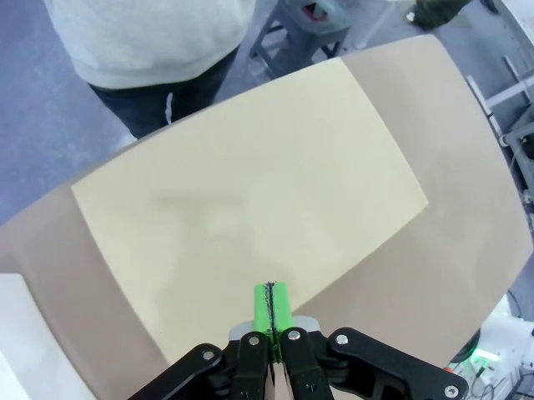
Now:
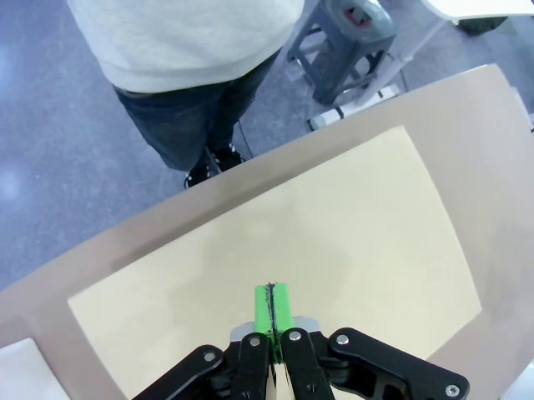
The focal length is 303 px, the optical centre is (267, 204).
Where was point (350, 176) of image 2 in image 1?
[299, 87]
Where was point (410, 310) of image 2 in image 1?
[360, 190]
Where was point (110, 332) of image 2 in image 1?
[110, 207]
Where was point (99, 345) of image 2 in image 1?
[99, 222]
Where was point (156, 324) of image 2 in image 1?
[151, 196]
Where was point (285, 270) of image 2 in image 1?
[254, 150]
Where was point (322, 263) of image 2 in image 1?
[282, 146]
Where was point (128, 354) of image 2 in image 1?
[124, 227]
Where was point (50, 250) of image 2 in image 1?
hidden
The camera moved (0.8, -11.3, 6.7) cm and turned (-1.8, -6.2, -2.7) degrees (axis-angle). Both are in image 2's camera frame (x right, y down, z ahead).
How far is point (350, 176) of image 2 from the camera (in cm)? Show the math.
Same point in image 1: (299, 87)
Lens distortion: too large to triangulate
Depth by eye ≈ 23.9 cm
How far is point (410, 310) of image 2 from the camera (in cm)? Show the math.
Same point in image 1: (360, 190)
Lens distortion: too large to triangulate
Depth by eye ≈ 23.7 cm
